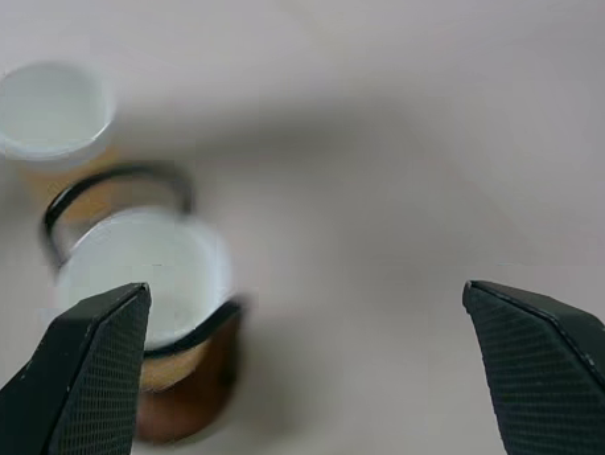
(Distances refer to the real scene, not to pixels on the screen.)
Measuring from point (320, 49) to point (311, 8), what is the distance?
0.059 metres

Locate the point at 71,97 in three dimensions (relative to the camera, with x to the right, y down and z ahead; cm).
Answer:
(-13.7, -7.8, 30.3)

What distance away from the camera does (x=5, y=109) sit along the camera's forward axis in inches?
11.35

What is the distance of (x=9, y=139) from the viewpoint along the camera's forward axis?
0.274m

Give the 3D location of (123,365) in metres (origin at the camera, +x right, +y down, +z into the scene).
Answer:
(-0.029, 0.023, 0.083)

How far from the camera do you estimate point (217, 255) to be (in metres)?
0.235

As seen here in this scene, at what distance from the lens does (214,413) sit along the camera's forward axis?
0.290 meters

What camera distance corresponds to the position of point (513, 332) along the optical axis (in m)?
0.089

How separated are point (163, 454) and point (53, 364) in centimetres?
23.9

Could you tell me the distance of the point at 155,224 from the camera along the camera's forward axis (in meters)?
0.239

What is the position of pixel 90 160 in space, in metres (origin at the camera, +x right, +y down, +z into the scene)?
(-0.121, -0.038, 0.290)

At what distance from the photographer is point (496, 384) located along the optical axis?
9.6 cm

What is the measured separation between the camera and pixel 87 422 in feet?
0.214

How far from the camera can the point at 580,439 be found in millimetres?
71
